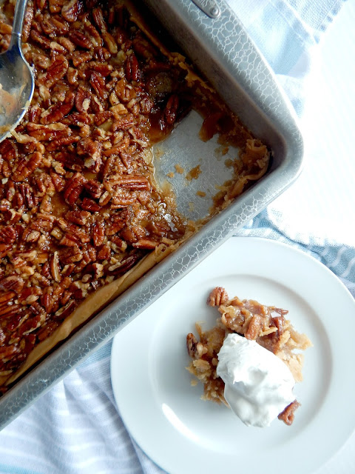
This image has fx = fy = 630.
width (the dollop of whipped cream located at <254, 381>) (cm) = 5
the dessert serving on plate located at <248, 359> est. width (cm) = 9
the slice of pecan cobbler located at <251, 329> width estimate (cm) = 9
